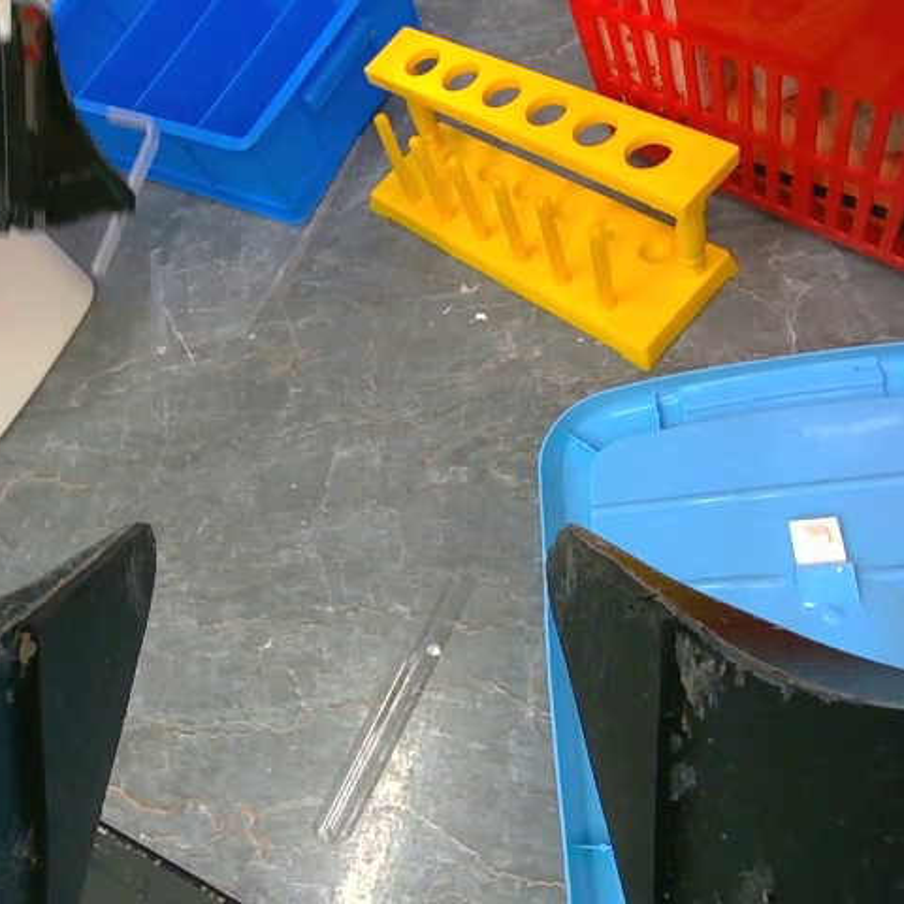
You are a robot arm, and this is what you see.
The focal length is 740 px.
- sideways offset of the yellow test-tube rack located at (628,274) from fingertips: 157 mm to the right.
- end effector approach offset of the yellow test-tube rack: 258 mm.
